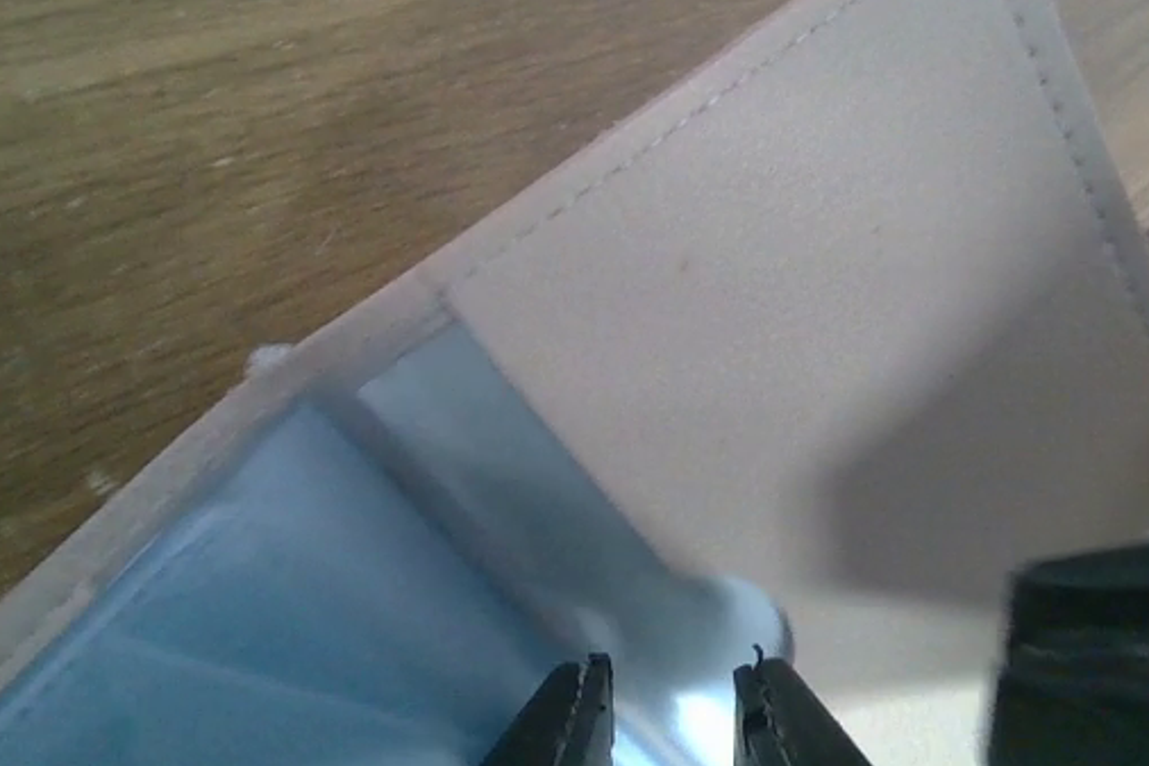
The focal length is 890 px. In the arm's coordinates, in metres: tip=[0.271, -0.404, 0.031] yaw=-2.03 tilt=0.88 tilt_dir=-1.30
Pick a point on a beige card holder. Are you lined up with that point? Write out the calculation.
Beige card holder: pixel (839, 314)
Spot straight below the gripper: (632, 706)
Offset right in the picture ≈ 0.002 m
Offset up in the picture ≈ 0.041 m
Picture right, in the arm's axes = (cos(yaw), sin(yaw)) = (cos(-2.03), sin(-2.03)) = (-0.443, -0.896)
Picture up, in the arm's axes = (-sin(yaw), cos(yaw)) = (0.896, -0.443)
Move = offset right · picture right + offset up · picture up = 0.002 · (-0.443, -0.896) + 0.041 · (0.896, -0.443) = (0.036, -0.020) m
Target = tip + move = (0.271, -0.404) + (0.036, -0.020) = (0.307, -0.424) m
Length of the move = √(0.036² + (-0.020)²) = 0.041 m
Lined up (within 0.02 m)? 0.041 ≥ 0.02, so no
